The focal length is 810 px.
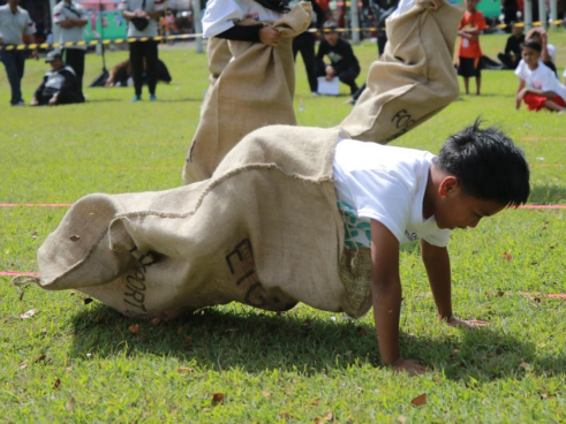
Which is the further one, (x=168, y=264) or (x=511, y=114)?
(x=511, y=114)

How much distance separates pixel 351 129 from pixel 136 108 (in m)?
9.83

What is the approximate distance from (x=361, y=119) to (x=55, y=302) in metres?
2.54

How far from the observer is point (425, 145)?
8.67 meters

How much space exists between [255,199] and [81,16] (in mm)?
14959

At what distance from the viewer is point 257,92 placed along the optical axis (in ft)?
17.9

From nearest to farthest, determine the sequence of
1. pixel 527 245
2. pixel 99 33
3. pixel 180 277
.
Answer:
1. pixel 180 277
2. pixel 527 245
3. pixel 99 33

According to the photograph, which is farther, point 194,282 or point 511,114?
point 511,114

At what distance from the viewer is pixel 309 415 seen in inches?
112

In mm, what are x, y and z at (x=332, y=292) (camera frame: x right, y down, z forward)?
(200, 323, 3283)

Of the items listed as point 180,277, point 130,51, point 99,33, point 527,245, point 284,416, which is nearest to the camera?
point 284,416

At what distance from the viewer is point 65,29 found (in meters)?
17.0

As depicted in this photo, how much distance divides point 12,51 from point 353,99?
701 centimetres

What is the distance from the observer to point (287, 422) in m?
2.81

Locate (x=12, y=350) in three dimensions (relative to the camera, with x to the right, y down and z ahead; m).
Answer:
(-1.17, 0.60, 3.59)

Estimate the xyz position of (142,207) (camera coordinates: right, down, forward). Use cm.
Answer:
(-60, -2, 353)

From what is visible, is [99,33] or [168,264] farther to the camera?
[99,33]

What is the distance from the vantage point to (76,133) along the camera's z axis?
1162 cm

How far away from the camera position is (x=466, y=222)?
3.09m

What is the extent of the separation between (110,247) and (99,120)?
1010 centimetres

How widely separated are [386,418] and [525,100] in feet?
32.0

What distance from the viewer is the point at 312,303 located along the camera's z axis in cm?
335

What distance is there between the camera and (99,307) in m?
4.08
